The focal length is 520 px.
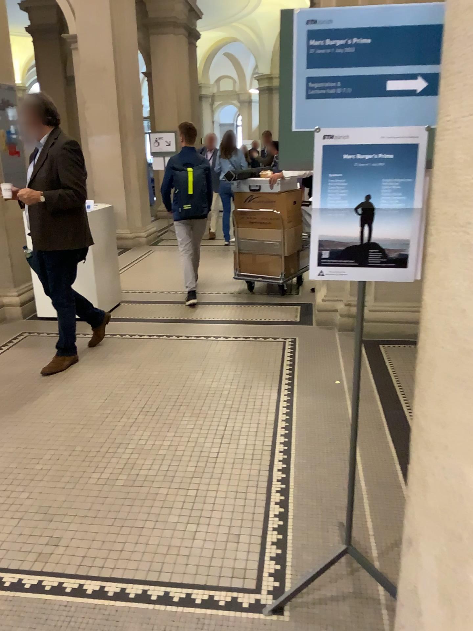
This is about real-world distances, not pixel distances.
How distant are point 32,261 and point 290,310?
89.3 inches

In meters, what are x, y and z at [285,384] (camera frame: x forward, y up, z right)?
(3.43, -0.46, 0.32)

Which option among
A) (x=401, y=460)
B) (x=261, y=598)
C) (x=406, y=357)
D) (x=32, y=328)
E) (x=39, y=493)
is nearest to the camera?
(x=261, y=598)

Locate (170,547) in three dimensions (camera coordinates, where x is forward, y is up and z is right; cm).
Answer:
(204, -91, -26)

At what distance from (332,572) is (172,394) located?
65.5 inches

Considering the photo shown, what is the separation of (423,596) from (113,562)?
1.43m

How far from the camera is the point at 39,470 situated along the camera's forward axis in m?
2.55

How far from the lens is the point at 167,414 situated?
10.1ft

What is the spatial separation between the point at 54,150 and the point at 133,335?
161 centimetres

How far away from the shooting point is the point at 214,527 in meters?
2.14

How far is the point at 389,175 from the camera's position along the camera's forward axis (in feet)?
4.70

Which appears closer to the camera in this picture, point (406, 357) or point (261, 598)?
point (261, 598)

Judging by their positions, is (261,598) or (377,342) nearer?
(261,598)

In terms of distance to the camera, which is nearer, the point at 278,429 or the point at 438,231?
the point at 438,231

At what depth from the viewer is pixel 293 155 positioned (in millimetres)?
1459

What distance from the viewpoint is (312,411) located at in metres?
3.06

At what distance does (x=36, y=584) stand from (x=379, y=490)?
143cm

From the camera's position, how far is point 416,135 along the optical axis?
140 cm

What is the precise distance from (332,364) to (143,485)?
178 centimetres

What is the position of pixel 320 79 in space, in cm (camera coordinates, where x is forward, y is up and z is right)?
(139, 62, 22)

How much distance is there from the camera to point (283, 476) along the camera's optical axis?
2471mm

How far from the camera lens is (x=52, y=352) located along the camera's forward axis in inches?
162

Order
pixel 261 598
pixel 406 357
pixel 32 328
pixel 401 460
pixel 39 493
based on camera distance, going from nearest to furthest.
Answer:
pixel 261 598, pixel 39 493, pixel 401 460, pixel 406 357, pixel 32 328
